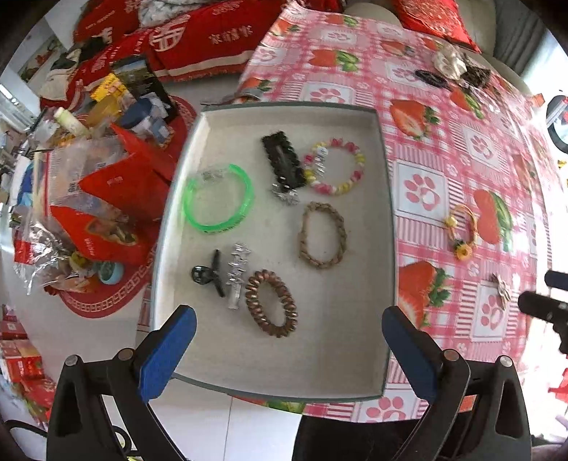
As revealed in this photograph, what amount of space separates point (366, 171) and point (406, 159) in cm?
6.4

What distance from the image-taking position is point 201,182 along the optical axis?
0.231 meters

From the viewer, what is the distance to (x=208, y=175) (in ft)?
0.752

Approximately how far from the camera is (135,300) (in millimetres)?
418

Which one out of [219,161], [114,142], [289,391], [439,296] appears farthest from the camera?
[114,142]

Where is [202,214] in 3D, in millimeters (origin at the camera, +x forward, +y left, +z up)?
(225, 85, 17)

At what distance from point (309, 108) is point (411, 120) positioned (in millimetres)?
149

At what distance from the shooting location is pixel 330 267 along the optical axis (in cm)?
19.9

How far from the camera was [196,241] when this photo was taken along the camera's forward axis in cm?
21.8

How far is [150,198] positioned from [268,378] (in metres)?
0.379

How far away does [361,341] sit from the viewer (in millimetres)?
177

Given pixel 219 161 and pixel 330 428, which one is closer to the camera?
pixel 330 428

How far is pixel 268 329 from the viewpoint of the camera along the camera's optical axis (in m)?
0.180

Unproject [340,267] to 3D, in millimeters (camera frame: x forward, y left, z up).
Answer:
(198, -52, -33)

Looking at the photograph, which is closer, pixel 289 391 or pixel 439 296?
pixel 289 391

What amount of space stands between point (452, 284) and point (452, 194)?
108mm

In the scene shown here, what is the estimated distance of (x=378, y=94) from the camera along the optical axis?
0.869 ft
